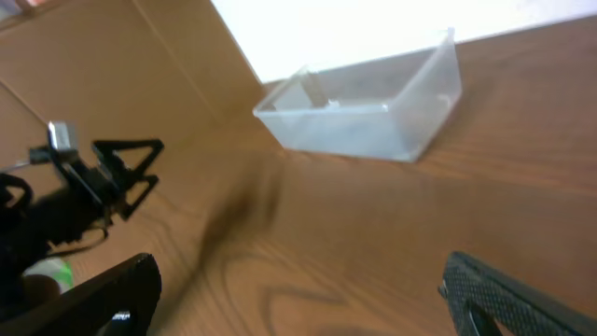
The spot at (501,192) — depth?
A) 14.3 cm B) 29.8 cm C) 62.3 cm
B
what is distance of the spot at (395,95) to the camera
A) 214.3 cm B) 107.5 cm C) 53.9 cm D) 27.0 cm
C
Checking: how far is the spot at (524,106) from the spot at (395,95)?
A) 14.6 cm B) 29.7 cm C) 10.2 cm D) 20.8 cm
D
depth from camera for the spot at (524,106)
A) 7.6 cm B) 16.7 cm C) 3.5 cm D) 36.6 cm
D
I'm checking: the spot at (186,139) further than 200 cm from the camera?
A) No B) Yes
A
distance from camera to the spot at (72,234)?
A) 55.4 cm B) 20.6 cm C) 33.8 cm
C
